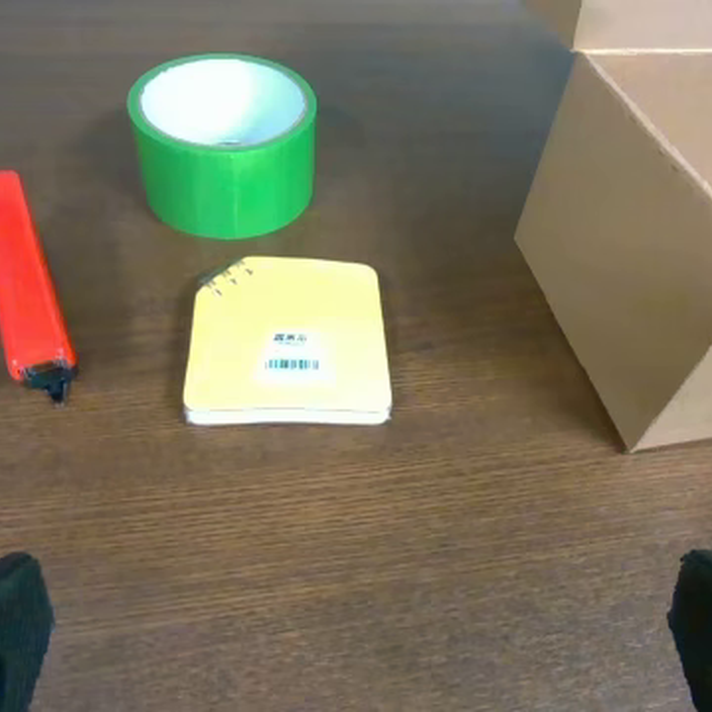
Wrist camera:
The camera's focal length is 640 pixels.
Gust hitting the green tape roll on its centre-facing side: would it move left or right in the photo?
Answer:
Left
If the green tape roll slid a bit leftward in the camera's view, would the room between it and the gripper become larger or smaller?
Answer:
Larger
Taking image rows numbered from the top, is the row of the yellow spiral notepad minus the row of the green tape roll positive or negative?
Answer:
Positive
